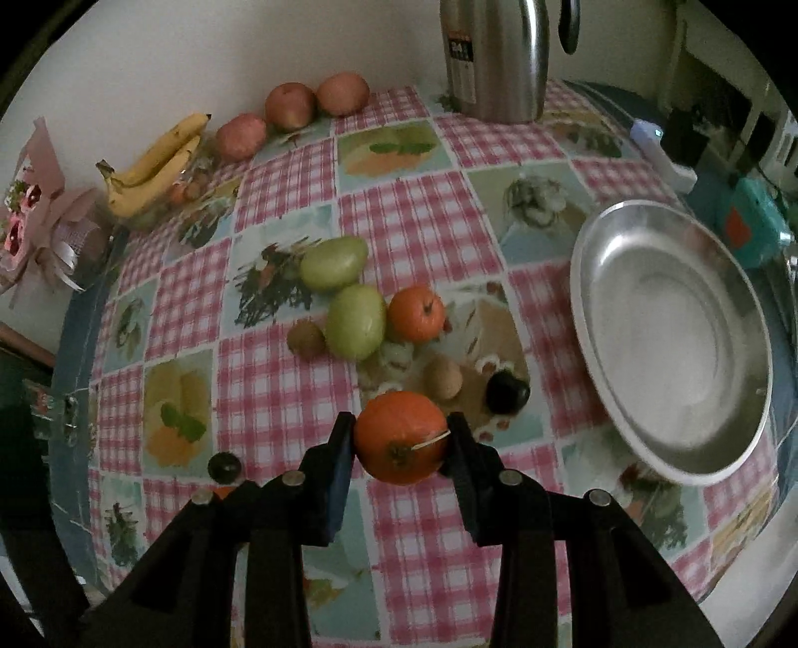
1. Compare the depth of the orange persimmon-like fruit at (400,437) and the checked tablecloth at (280,379); which is closer to the camera?
the orange persimmon-like fruit
2. Any idea how wide the kiwi at (443,378) is, in cm?
~2.3cm
3. The dark plum at (507,393) — depth, in cm?
~16.8cm
